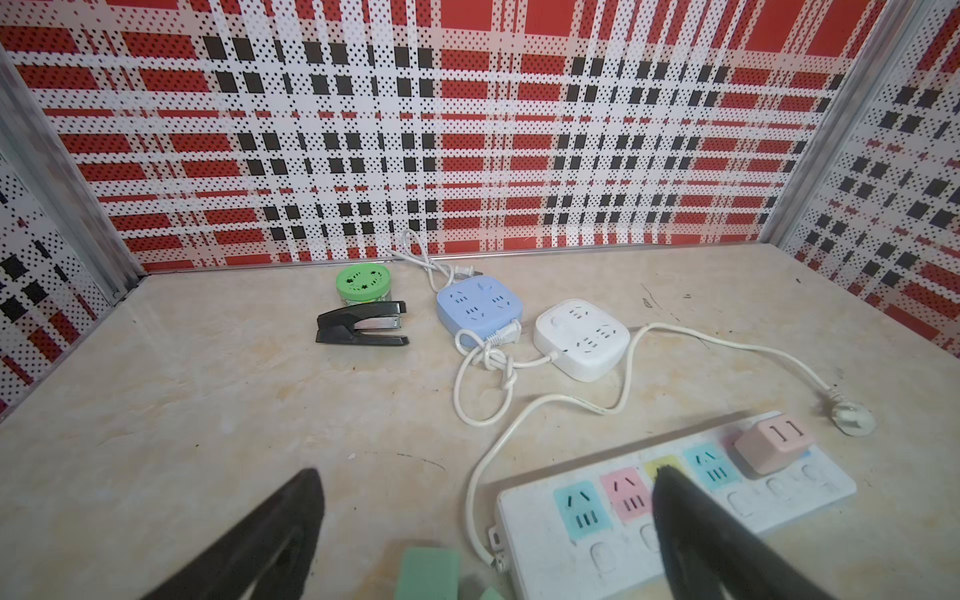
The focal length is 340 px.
Q1. Which way does the pink adapter travel if it's shoved inward, toward the photo's middle, left or right?
A1. Left.

Q2. Suppose a hand presses on the camera-view left side of the pink adapter and shoves it sideways; will the pink adapter go away from the gripper or toward the gripper?
A2. Away from the gripper.

Q3. In the camera's view, which direction should the gripper travel to get farther from the white power strip, left or right?
A3. Left.

Q4. If the white power strip slid straight toward the gripper, which way would it move across this image, left or right?
A4. Left.

